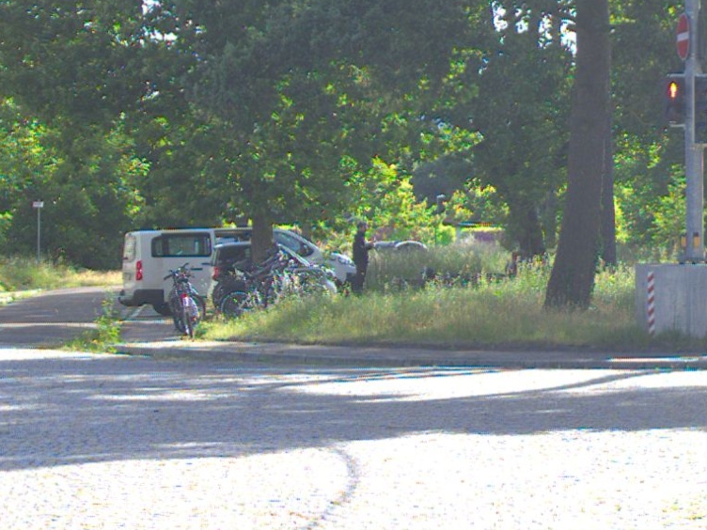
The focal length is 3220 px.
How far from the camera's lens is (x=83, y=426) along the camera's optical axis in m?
25.7

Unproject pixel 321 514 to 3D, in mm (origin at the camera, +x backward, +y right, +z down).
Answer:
(-17514, -176, 1351)

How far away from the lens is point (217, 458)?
21.8 meters

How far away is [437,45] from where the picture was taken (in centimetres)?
4883

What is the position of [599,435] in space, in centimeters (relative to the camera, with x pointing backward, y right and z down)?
(-2437, 186, 128)

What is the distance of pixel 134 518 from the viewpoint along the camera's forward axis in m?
17.5

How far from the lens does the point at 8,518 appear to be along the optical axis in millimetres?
17648

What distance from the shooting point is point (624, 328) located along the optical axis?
4102cm

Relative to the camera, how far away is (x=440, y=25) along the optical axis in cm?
4499

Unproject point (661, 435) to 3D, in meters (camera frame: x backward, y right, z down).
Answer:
(-24.41, 2.34, 1.29)

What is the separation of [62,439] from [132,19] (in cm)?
3689

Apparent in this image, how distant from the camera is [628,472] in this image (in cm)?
2062

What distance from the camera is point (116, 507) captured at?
59.7 feet
